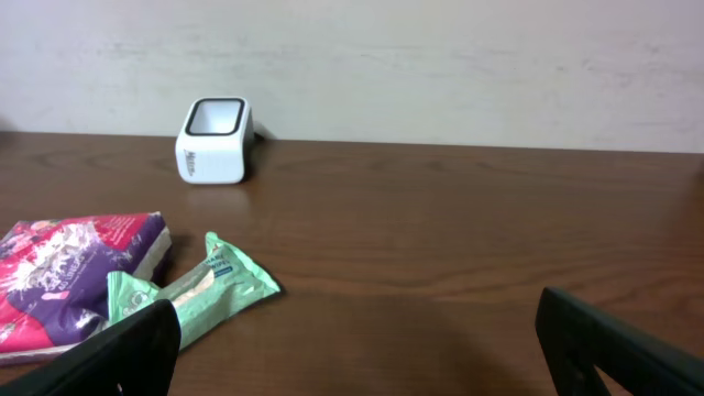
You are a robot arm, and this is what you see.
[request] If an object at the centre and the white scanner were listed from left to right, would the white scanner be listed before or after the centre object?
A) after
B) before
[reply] B
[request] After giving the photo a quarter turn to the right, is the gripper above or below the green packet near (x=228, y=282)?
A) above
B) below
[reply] B
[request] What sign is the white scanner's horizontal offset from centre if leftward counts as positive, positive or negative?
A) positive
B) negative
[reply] A
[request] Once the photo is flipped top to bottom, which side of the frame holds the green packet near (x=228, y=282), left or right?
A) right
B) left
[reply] B
